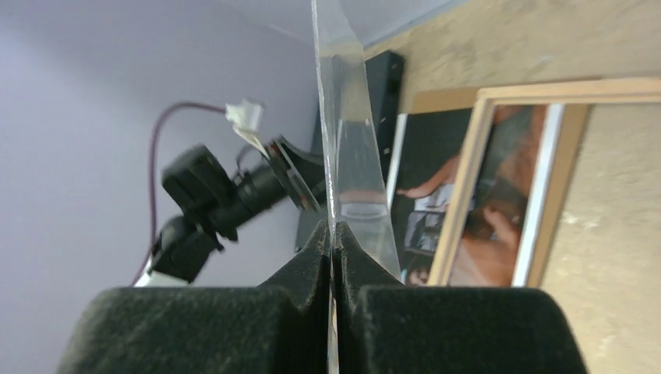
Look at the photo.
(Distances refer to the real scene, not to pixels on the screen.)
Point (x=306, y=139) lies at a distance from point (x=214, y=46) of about 31.9 centimetres.
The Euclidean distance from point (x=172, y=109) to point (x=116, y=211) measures 25.5 centimetres.
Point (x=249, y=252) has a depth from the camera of 86.7 centimetres.
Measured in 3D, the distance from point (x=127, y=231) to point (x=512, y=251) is 75.0 centimetres.
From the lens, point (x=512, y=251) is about 43.2 centimetres away.
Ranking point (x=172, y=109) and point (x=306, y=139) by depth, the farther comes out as point (x=306, y=139).
